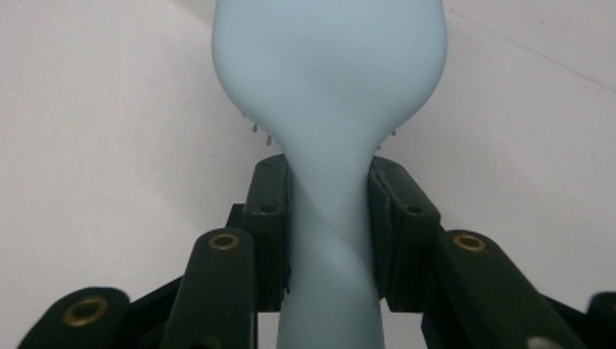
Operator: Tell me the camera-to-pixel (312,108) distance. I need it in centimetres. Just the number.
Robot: 9
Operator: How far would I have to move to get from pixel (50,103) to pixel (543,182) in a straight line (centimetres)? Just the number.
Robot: 26
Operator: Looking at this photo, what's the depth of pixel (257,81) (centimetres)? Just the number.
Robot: 9
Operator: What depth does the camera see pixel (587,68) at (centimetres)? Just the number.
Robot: 20
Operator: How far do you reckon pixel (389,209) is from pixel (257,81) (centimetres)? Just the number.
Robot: 5
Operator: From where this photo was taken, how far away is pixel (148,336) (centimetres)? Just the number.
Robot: 6
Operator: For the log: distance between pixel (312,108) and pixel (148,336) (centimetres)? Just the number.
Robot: 6
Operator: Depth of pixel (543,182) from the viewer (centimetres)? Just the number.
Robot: 18
